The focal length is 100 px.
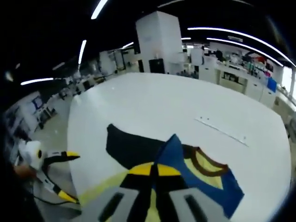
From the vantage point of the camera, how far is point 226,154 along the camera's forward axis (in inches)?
9.77

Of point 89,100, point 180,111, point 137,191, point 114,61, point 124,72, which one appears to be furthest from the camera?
point 124,72

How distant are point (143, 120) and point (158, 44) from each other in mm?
2658

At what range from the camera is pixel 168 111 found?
1.624 ft

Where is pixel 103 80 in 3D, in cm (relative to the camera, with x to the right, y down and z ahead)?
(-263.4, -212.6, 447.5)

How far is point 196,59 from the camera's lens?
5.908ft

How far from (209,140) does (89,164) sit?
470 millimetres

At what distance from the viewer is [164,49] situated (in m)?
2.118

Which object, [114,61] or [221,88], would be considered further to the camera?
[114,61]

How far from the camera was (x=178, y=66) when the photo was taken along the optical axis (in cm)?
253.8

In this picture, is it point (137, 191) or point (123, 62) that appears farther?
point (123, 62)

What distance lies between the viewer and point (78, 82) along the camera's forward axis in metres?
3.663

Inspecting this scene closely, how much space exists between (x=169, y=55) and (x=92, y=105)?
2516mm

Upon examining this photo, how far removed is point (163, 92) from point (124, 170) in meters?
0.586

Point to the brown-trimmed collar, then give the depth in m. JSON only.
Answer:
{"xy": [210, 167], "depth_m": 0.228}

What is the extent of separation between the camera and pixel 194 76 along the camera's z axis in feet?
7.061

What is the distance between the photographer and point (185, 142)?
0.329 meters

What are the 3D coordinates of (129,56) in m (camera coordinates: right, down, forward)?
(-1.392, -3.934, 4.995)
